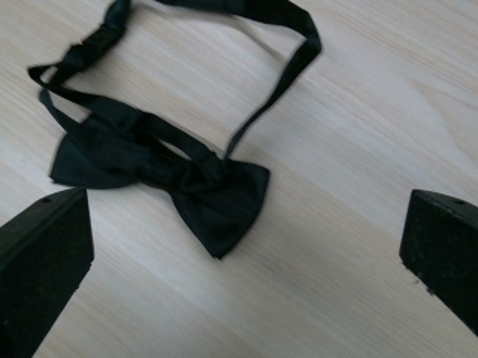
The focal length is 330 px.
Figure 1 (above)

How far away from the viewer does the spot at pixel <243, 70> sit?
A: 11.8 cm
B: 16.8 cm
B
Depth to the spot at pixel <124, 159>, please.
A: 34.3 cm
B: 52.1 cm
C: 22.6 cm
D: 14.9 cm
D
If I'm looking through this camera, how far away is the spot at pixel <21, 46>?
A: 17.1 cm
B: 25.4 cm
A
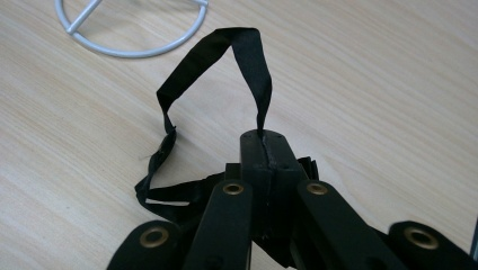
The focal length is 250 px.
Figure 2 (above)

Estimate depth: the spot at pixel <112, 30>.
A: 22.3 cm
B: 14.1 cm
A
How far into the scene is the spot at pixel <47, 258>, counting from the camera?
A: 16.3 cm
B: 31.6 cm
A
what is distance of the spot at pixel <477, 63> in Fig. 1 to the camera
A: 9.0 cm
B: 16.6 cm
B
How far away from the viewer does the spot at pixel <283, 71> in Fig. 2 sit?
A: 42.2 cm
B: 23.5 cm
B
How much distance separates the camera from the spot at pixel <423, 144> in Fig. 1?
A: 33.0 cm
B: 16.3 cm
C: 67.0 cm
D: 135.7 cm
B
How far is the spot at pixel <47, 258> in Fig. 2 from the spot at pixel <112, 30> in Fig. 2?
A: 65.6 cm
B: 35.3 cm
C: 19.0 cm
C
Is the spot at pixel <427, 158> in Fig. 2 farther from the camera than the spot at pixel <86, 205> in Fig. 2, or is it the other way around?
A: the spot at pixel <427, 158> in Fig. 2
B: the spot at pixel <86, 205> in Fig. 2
A
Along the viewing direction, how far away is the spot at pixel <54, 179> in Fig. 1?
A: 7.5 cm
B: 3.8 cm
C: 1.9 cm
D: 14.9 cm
D
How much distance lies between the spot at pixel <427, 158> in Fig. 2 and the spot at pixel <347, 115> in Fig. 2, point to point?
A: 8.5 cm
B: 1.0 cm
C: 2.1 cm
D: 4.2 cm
A
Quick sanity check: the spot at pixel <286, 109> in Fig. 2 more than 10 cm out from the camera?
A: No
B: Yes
B
